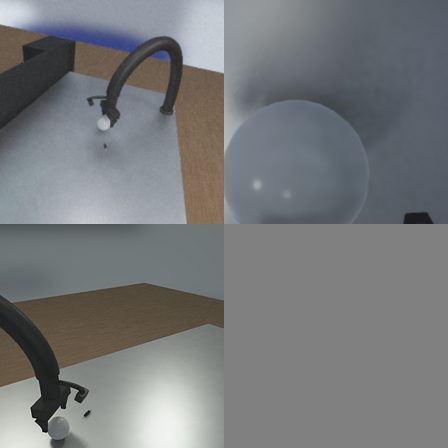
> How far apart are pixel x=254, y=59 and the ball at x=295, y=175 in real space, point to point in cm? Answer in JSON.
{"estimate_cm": 7.2}
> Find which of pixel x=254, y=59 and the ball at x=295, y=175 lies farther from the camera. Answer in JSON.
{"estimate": "pixel x=254, y=59"}
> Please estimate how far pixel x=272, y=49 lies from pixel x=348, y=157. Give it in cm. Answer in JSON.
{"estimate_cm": 6.9}
